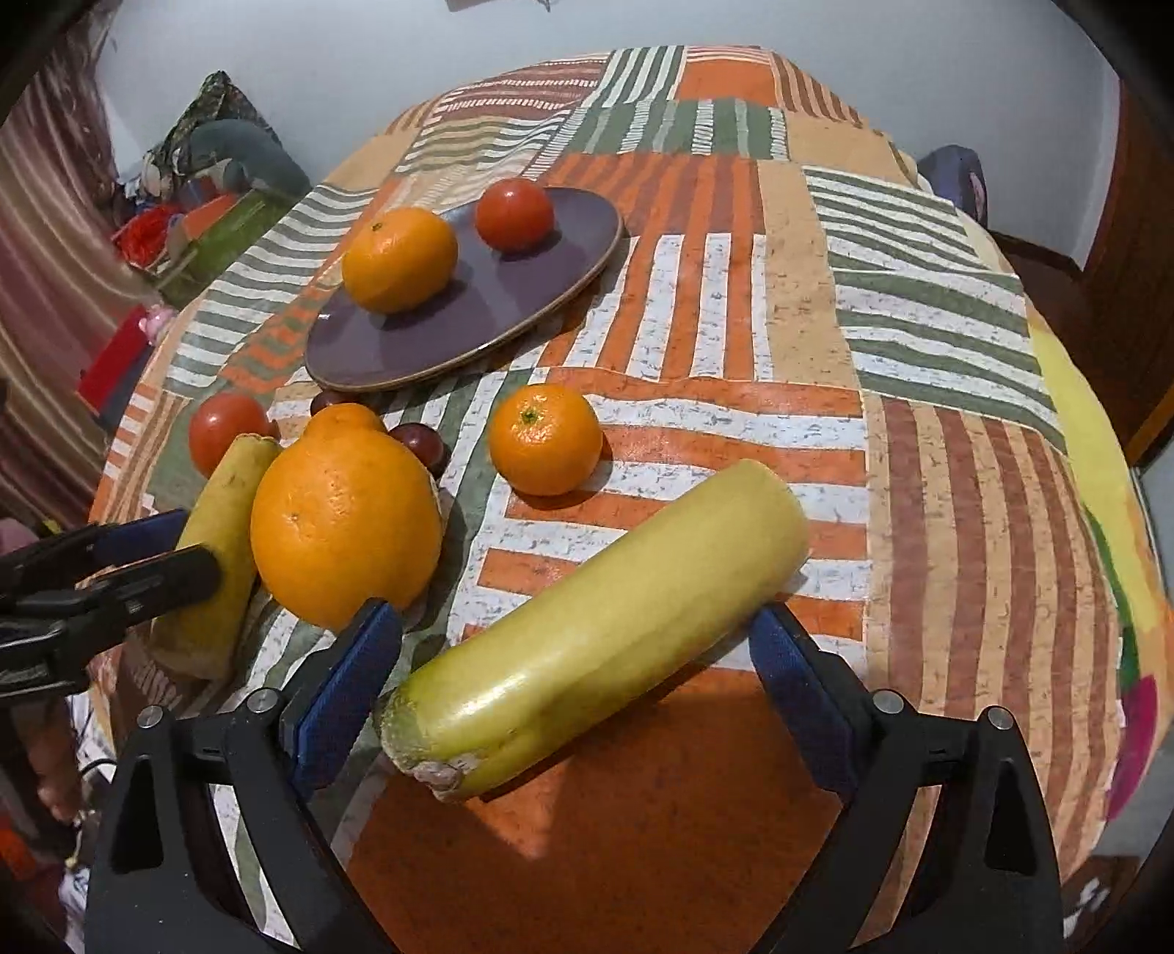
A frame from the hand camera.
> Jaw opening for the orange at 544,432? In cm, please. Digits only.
3.3
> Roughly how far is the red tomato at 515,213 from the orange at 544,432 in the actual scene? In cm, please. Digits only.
16.3
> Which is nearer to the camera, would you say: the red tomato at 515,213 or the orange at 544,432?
orange
